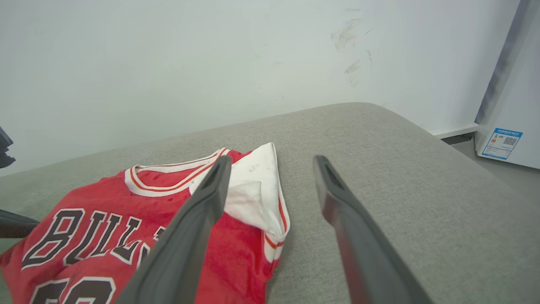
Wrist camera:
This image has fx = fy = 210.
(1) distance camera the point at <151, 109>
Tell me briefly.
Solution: Around 56.8 cm.
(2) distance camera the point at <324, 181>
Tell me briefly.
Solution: Around 8.9 cm.
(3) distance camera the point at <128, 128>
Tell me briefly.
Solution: Around 58.7 cm.
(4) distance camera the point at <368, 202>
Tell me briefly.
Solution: Around 21.9 cm.
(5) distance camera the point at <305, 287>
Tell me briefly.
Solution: Around 16.3 cm.
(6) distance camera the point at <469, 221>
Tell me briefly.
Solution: Around 18.8 cm.
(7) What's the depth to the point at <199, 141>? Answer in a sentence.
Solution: Its depth is about 38.3 cm.
